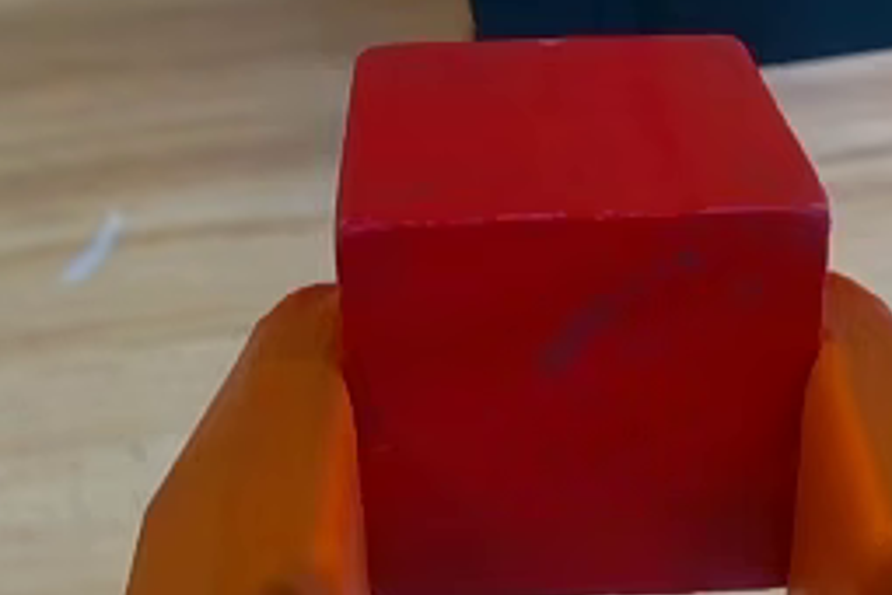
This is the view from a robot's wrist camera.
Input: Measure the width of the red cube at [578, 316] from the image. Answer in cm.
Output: approximately 3.9 centimeters
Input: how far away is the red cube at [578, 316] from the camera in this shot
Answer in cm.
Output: approximately 11.2 centimeters
